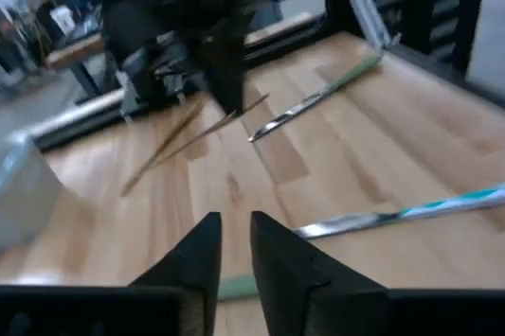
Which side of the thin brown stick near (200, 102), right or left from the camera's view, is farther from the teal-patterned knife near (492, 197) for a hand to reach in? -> left
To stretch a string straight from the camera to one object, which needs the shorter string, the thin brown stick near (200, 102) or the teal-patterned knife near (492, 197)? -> the teal-patterned knife
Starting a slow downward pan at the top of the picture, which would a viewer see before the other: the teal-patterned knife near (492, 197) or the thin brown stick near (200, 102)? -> the thin brown stick
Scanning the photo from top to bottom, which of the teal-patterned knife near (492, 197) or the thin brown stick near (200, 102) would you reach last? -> the teal-patterned knife
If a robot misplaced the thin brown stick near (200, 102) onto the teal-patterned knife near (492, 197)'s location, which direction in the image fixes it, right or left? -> left
